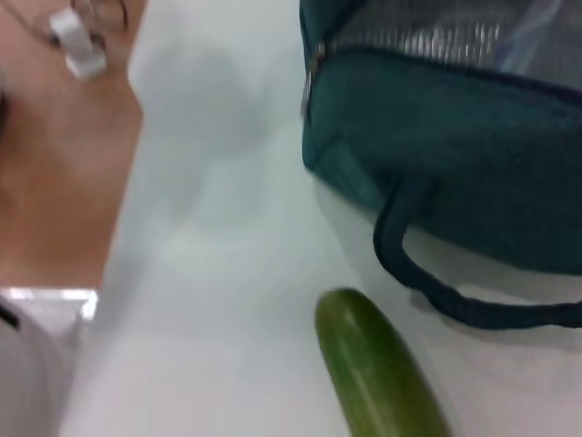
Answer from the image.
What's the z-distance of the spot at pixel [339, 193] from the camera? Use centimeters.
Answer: About 37.0cm
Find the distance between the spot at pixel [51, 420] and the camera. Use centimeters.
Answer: About 31.2cm
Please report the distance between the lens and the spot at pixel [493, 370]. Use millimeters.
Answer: About 312mm
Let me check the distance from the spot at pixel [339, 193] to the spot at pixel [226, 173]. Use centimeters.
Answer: About 8.2cm
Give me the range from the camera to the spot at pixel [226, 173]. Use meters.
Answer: About 0.388m
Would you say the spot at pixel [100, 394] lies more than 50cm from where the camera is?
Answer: No
